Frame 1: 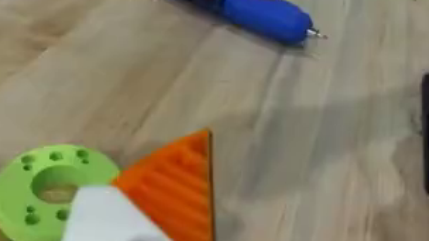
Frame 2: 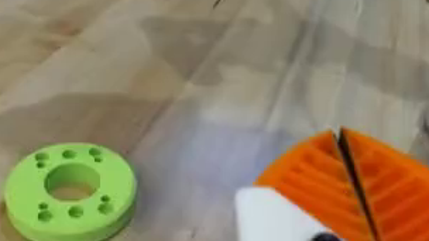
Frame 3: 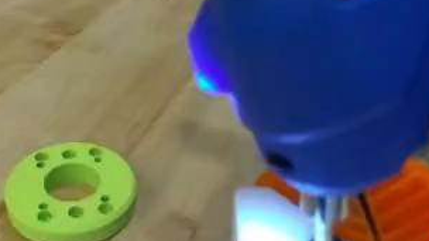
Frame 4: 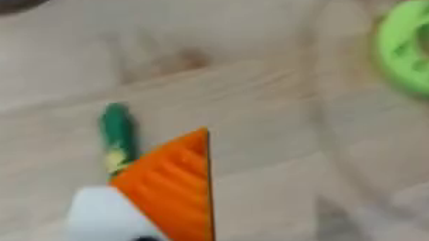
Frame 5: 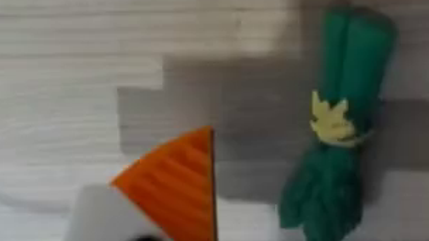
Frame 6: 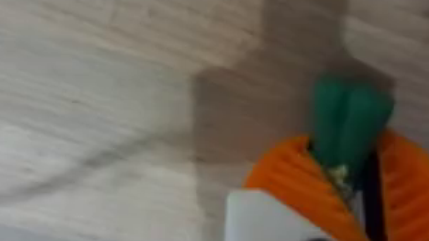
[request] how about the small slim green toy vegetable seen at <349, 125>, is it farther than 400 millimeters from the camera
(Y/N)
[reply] N
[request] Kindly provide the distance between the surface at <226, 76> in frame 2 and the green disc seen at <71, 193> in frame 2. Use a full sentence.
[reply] The straight-line distance between the surface at <226, 76> in frame 2 and the green disc seen at <71, 193> in frame 2 is 218 millimeters.
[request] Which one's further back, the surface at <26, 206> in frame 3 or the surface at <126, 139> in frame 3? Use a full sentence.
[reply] When the surface at <26, 206> in frame 3 and the surface at <126, 139> in frame 3 are compared by camera distance, the farther is the surface at <126, 139> in frame 3.
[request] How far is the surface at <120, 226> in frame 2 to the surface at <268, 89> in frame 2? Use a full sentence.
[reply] The surface at <268, 89> in frame 2 lies at a distance from the surface at <120, 226> in frame 2 of about 229 millimeters.
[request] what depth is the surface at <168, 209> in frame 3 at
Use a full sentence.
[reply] The surface at <168, 209> in frame 3 is at a depth of 374 millimeters.
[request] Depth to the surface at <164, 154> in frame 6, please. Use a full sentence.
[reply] The distance between the lens and the surface at <164, 154> in frame 6 is 201 millimeters.
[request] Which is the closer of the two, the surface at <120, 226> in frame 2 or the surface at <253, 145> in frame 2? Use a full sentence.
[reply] Measured from the camera, the closer of the surface at <120, 226> in frame 2 and the surface at <253, 145> in frame 2 is the surface at <120, 226> in frame 2.
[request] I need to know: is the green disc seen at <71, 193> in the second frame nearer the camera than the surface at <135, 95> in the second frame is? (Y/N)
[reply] Y
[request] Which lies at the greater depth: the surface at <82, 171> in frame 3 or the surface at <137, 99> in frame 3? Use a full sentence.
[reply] Measured from the camera, the farther of the surface at <82, 171> in frame 3 and the surface at <137, 99> in frame 3 is the surface at <137, 99> in frame 3.
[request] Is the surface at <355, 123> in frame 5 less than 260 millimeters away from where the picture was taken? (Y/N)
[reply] Y
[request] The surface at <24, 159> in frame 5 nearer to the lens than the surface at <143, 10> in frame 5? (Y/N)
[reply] N
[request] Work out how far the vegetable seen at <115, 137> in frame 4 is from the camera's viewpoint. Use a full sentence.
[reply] The picture puts the vegetable seen at <115, 137> in frame 4 at a depth of 364 millimeters.
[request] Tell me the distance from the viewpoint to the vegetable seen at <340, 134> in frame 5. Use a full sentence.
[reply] The z-distance from the camera to the vegetable seen at <340, 134> in frame 5 is 179 millimeters.
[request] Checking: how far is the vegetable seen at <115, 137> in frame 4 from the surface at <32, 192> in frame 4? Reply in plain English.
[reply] Straight-line distance, the vegetable seen at <115, 137> in frame 4 to the surface at <32, 192> in frame 4: 72 millimeters.
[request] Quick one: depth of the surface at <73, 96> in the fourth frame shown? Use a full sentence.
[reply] The surface at <73, 96> in the fourth frame shown sits 393 millimeters from the camera.
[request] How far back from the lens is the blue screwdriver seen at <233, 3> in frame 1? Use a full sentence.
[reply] Relative to the camera, the blue screwdriver seen at <233, 3> in frame 1 sits at a depth of 598 millimeters.
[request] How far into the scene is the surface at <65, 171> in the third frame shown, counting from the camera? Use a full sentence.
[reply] By my estimate, the surface at <65, 171> in the third frame shown is 370 millimeters from the camera.
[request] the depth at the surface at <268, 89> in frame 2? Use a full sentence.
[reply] The surface at <268, 89> in frame 2 appears at a camera distance of 517 millimeters.
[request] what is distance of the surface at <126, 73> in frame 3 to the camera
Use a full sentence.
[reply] The surface at <126, 73> in frame 3 is at a depth of 506 millimeters.
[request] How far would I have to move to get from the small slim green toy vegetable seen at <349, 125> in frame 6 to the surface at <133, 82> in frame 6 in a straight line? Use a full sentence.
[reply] The distance from the small slim green toy vegetable seen at <349, 125> in frame 6 to the surface at <133, 82> in frame 6 is 79 millimeters.
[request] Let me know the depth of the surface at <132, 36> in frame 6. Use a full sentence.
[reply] The surface at <132, 36> in frame 6 appears at a camera distance of 174 millimeters.
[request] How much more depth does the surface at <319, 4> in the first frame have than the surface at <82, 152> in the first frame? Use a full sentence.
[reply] Depth-wise, the surface at <319, 4> in the first frame exceeds the surface at <82, 152> in the first frame by 317 millimeters.
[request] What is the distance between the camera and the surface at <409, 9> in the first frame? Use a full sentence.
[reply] The range from the camera to the surface at <409, 9> in the first frame is 731 millimeters.
